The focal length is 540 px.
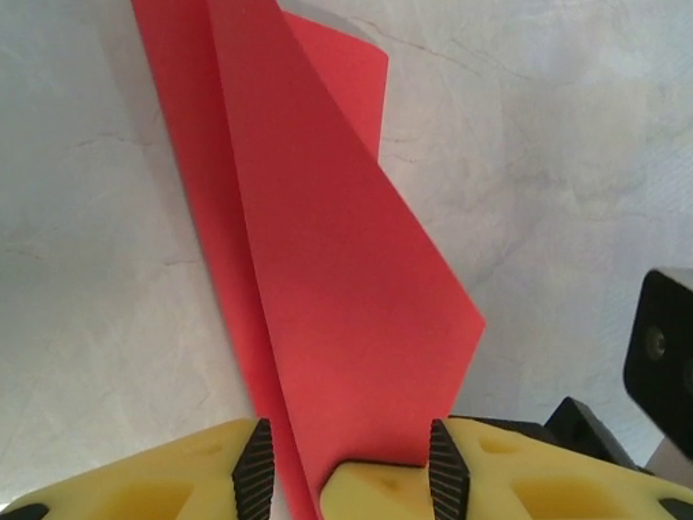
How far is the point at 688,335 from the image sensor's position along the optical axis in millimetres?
138

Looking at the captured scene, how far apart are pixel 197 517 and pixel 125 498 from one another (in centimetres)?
1.4

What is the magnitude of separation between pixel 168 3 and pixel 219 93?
0.02 metres

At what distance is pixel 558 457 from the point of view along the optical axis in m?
0.07

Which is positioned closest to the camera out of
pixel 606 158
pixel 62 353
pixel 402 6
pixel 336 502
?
pixel 62 353

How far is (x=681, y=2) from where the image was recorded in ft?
1.04

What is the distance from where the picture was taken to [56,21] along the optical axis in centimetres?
10.3

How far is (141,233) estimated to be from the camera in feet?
0.40

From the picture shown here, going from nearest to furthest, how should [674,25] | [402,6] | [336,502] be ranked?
1. [336,502]
2. [402,6]
3. [674,25]

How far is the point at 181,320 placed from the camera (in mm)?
132

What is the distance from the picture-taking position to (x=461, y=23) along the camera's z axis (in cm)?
18.3

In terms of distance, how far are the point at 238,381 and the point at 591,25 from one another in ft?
0.74

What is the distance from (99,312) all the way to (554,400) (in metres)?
0.24

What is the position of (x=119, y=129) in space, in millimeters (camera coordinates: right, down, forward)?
(-49, -28, 115)

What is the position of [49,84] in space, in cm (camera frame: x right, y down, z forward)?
(-5.9, -3.5, 10.4)

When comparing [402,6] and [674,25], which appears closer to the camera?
[402,6]

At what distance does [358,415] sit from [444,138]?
0.328 feet

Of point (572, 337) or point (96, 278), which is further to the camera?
point (572, 337)

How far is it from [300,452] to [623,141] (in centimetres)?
24.9

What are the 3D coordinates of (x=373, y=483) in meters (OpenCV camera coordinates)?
(0.007, 0.056, 0.136)

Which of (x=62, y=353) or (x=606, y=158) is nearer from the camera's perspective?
(x=62, y=353)

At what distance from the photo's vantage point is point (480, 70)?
19.5cm

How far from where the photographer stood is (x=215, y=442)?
0.08 meters
